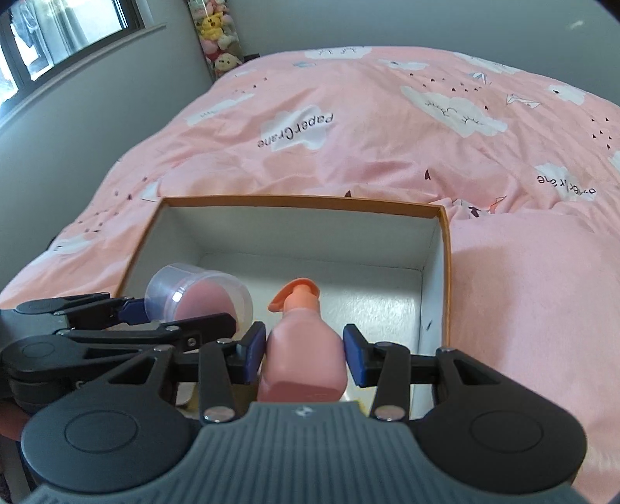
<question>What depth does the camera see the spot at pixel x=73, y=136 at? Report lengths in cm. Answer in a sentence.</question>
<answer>The estimated depth of the spot at pixel x=73, y=136 from the camera is 101.6 centimeters.</answer>
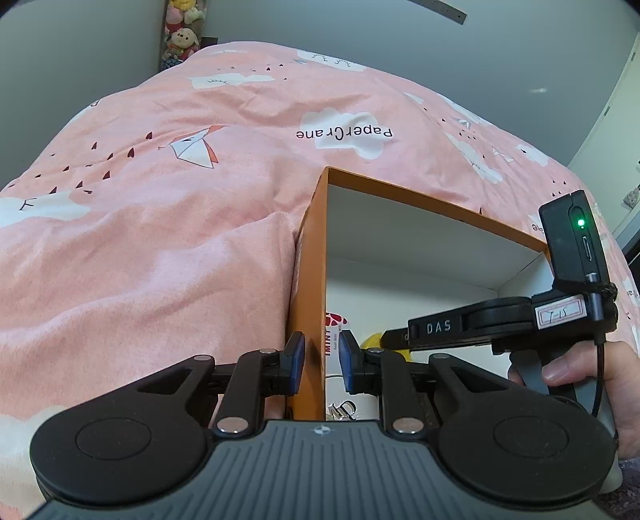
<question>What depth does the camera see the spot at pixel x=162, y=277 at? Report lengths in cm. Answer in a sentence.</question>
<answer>The estimated depth of the spot at pixel x=162, y=277 from the camera is 18.4 centimeters.</answer>
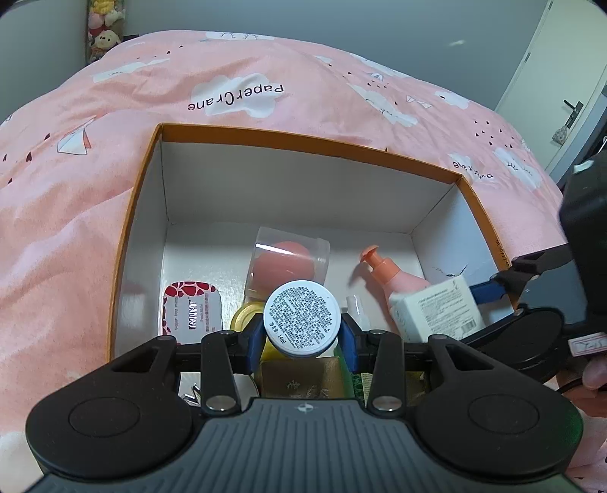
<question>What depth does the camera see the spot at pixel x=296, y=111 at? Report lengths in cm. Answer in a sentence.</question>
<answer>The estimated depth of the spot at pixel x=296, y=111 from the camera is 42.5 centimeters.</answer>
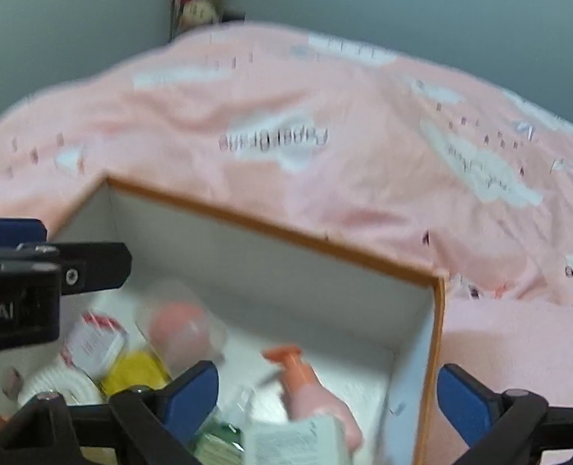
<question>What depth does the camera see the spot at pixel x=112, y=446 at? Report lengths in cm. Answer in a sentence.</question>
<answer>The estimated depth of the spot at pixel x=112, y=446 from the camera is 8.0 centimeters.</answer>
